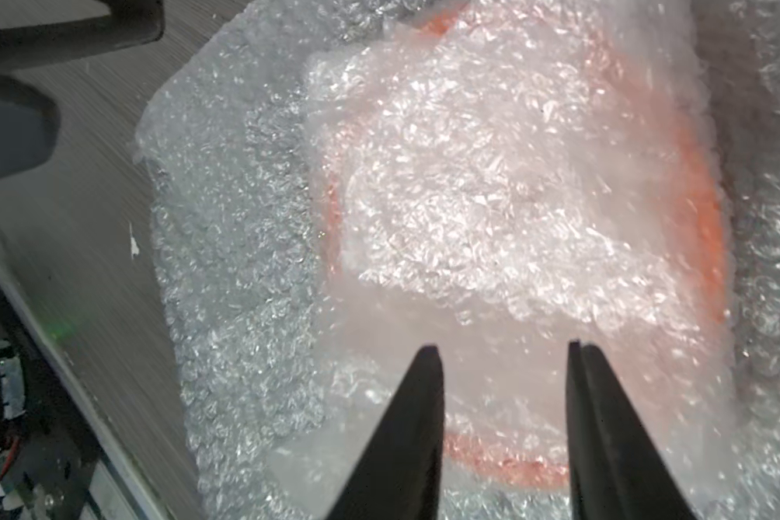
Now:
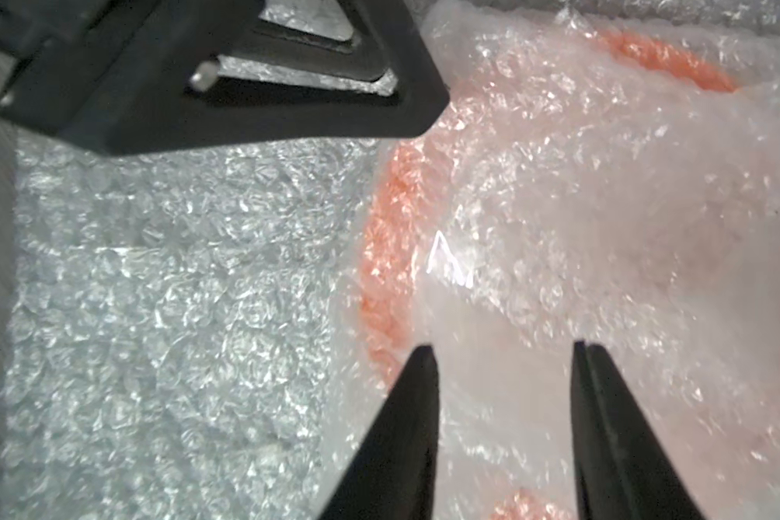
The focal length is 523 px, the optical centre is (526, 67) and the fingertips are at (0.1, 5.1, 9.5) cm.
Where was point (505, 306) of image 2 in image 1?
[412, 281]
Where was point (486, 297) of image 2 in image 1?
[399, 279]
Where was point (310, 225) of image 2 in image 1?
[315, 265]
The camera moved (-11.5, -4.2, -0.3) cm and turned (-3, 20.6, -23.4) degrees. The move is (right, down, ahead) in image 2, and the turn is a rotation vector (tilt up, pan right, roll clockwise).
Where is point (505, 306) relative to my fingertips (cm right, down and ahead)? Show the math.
Match in image 1: (412, 281)
Lens distortion: small
Corrected for the turn = (412, 281) rotated by (3, -20.6, 23.4) degrees = (107, 172)
Disparity in x = 107 - 505 = -398 px
Pixels from centre = 107 - 526 = -419 px
Depth = (focal length * move right - pixels from centre * move ahead) / disparity = (523 * (-11.5) - (-419) * (-0.3)) / (-398) = (-6014.5 - 125.7) / (-398) = -6140.2 / (-398) = 15.4 cm
Right of the camera: about -0.6 cm
Down from the camera: about 6.6 cm
From the fingertips = (right, down, depth) - fingertips = (-0.6, 6.6, 15.4) - (0.1, 5.1, 9.5) = (-0.7, 1.5, 5.9) cm
Between the fingers? no
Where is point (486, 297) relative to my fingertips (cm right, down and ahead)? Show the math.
Match in image 1: (399, 279)
Lens distortion: small
Corrected for the turn = (399, 279) rotated by (3, -20.6, 23.4) degrees = (91, 165)
Disparity in x = 91 - 486 = -395 px
Pixels from centre = 91 - 526 = -435 px
Depth = (focal length * move right - pixels from centre * move ahead) / disparity = (523 * (-11.5) - (-435) * (-0.3)) / (-395) = (-6014.5 - 130.5) / (-395) = -6145 / (-395) = 15.6 cm
Right of the camera: about -1.2 cm
Down from the camera: about 6.3 cm
From the fingertips = (right, down, depth) - fingertips = (-1.2, 6.3, 15.6) - (0.1, 5.1, 9.5) = (-1.3, 1.2, 6.1) cm
Between the fingers? no
